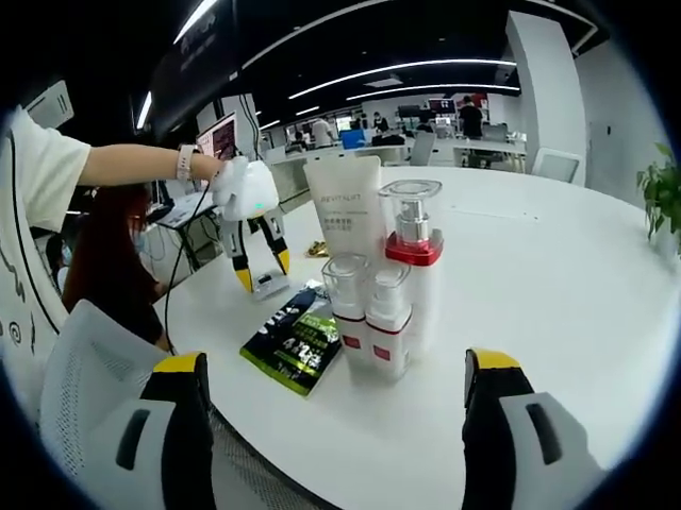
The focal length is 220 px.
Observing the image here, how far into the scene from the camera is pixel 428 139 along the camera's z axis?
5.873ft

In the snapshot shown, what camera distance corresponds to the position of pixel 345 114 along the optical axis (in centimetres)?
460.9

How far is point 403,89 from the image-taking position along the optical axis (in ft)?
13.007

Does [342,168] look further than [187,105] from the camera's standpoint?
No

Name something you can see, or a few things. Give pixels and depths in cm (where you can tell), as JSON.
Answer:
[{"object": "green plant", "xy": [662, 198]}, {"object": "mask pouch", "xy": [291, 340], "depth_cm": 25.1}, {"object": "tall white tube", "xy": [349, 209], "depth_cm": 15.7}]

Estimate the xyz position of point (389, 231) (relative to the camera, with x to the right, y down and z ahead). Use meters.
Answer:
(0.038, -0.018, 0.159)

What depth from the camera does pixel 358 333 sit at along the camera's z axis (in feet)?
0.555

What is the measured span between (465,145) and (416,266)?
258.4 centimetres

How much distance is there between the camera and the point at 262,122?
4.670 m

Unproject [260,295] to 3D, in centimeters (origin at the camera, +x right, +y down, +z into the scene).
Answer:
(-12.2, 6.4, 33.9)

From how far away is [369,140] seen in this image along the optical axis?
2613 millimetres

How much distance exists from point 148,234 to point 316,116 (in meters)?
4.847

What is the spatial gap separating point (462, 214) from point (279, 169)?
3371mm

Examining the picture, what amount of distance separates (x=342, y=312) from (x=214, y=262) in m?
0.455

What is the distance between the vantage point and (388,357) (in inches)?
6.33

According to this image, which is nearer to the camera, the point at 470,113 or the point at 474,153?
the point at 474,153

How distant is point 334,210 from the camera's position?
164 mm

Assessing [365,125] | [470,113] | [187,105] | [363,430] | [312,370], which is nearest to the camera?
[363,430]
